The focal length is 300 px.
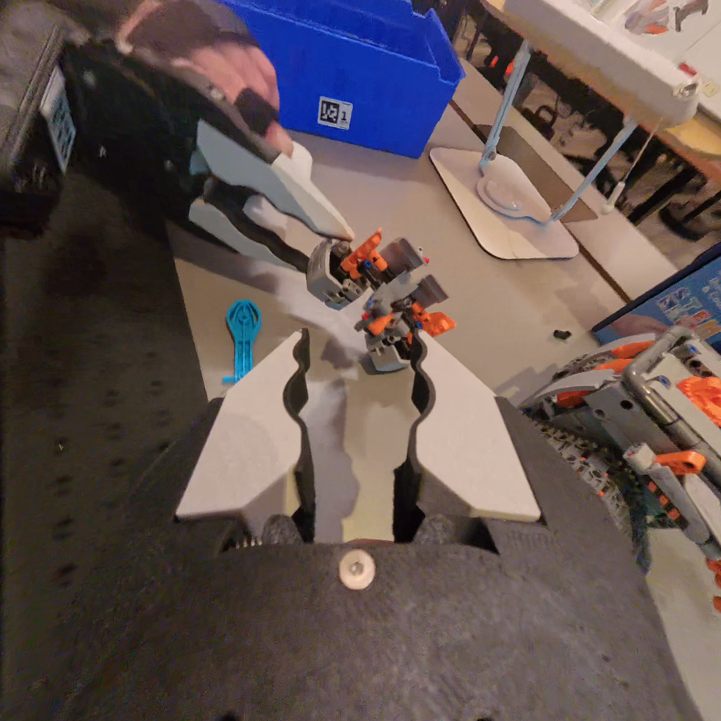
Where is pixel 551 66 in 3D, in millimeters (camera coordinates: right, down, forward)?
(987, -1521, 1566)

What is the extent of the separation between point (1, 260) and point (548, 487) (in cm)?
32.9

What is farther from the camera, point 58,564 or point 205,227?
point 205,227

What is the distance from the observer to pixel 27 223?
134 mm

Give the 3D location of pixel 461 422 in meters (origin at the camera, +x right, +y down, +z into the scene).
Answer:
(0.028, 0.017, 0.083)

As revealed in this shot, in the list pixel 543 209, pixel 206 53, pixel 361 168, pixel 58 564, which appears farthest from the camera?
pixel 543 209

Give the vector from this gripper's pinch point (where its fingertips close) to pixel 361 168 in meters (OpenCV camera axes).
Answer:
(0.001, -0.234, 0.240)

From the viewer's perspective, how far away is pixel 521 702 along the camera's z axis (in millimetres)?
38

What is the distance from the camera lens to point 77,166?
10.08 inches

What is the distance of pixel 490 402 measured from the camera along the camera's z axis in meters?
0.090

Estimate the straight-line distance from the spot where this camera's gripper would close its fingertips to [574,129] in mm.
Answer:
2009

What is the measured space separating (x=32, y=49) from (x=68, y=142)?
0.119 feet

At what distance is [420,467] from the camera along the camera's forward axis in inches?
2.81

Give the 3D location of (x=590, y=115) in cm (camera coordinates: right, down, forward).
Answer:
(109.3, -116.6, 143.8)

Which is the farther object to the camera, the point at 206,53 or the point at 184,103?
the point at 206,53

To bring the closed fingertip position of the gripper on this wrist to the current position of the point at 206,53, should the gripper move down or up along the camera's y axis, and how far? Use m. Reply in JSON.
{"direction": "up", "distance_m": 0.161}

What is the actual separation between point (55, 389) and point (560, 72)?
231.6cm

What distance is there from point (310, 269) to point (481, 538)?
0.192 m

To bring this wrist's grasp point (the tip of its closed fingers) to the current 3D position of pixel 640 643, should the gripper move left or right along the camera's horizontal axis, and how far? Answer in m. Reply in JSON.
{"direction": "right", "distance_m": 0.041}

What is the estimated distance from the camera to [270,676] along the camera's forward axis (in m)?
0.039

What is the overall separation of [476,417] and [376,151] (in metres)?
0.456

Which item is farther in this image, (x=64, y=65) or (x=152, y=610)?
(x=64, y=65)

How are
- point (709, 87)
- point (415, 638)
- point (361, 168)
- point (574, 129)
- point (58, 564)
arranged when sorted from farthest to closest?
point (574, 129)
point (361, 168)
point (709, 87)
point (58, 564)
point (415, 638)

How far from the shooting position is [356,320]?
0.914 feet

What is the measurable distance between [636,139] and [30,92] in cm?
226.2

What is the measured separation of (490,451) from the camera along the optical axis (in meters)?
0.075

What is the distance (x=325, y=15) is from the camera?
432mm
